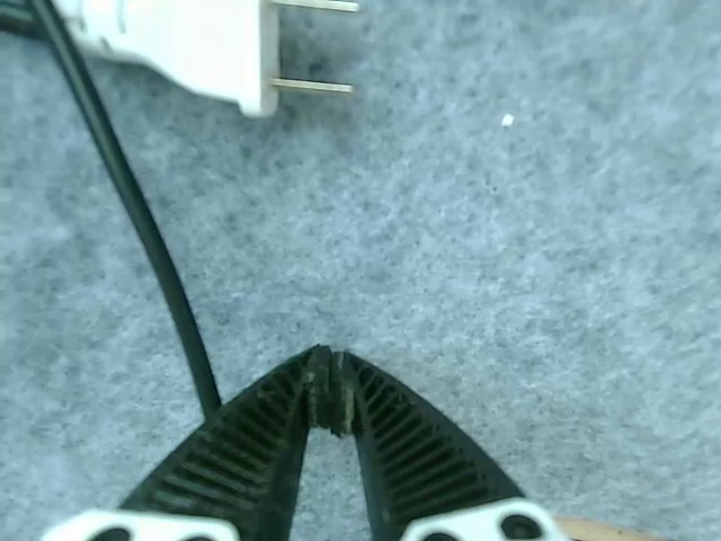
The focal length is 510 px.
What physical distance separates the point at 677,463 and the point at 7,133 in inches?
6.74

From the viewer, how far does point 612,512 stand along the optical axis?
137mm

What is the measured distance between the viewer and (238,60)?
0.274 feet

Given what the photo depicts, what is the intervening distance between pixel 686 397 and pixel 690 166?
0.056 m

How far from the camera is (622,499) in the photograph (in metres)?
0.135

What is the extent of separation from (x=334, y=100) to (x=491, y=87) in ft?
0.099

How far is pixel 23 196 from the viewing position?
10.7 centimetres

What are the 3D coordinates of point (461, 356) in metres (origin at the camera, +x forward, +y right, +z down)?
(0.121, 0.021, 0.020)

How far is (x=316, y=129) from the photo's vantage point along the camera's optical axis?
0.100 metres

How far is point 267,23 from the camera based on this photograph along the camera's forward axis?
0.083 metres

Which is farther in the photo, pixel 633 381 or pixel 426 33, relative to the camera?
pixel 633 381

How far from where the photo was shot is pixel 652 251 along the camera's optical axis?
0.109m

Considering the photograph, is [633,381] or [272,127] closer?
[272,127]

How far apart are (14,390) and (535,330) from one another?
128 millimetres

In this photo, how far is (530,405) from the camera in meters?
0.125

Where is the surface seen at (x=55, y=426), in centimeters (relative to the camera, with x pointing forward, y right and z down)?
(13.1, -8.1, 4.0)

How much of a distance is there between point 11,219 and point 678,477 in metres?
0.170

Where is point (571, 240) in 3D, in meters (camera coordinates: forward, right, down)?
(0.108, 0.042, -0.007)

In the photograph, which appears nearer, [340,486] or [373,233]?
[373,233]

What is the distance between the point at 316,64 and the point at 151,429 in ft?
0.323

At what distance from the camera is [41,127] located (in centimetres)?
10.1
